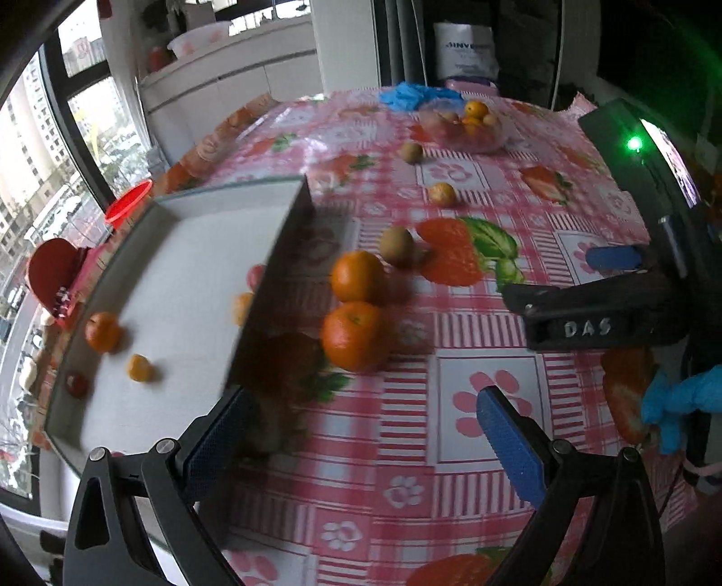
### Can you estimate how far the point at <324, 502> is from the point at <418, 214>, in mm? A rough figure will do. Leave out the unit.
228

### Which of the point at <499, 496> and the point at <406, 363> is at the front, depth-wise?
point at <499, 496>

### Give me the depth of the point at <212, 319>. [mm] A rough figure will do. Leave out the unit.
187

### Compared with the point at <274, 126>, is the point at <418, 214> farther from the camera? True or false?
False.

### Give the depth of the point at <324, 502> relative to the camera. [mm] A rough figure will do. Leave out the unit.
120

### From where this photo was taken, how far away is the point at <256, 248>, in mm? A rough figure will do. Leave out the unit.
224

